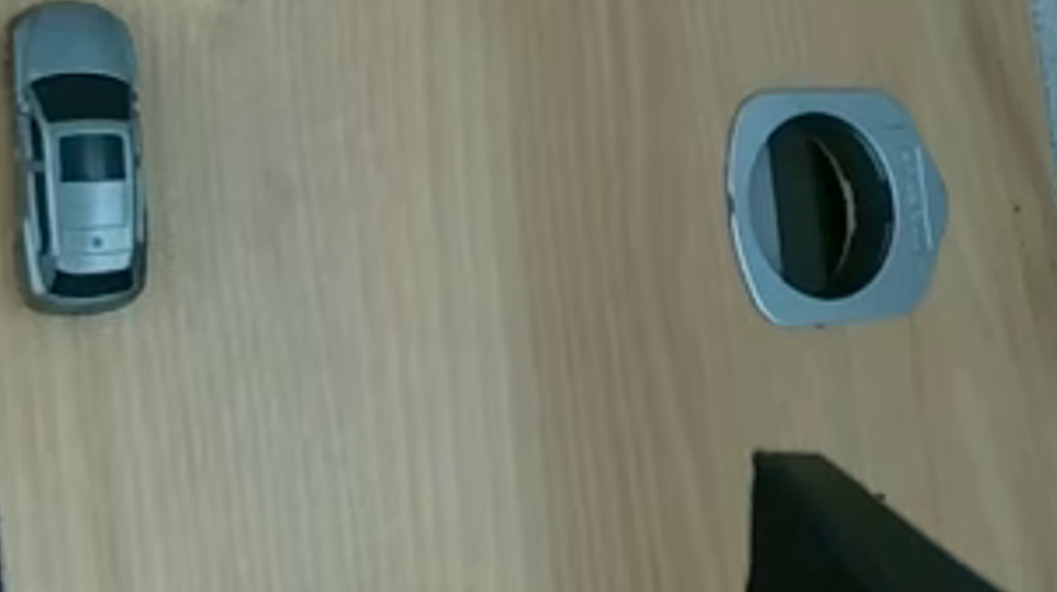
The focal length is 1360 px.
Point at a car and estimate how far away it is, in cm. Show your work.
Position in the image: (78, 152)
Opposite edges: (73, 1), (85, 312)
Apparent span = √((85 - 73)² + (312 - 1)²) = 311 px
True span ≈ 6.9 cm
Depth = focal length · true span / apparent span = 1360 · 6.9 / 311 = 30.2 cm
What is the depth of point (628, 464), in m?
0.365
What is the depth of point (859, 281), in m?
0.412
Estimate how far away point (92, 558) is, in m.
0.297
